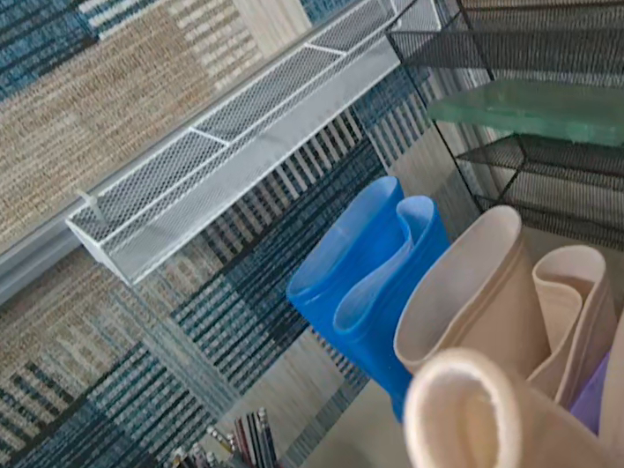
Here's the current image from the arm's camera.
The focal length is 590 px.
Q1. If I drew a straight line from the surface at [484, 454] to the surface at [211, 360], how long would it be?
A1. It comes to 698 millimeters.

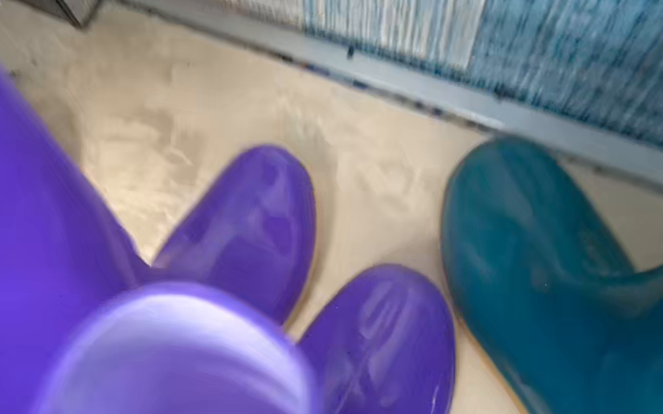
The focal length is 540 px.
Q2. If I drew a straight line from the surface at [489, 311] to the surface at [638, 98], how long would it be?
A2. It comes to 175 millimeters.

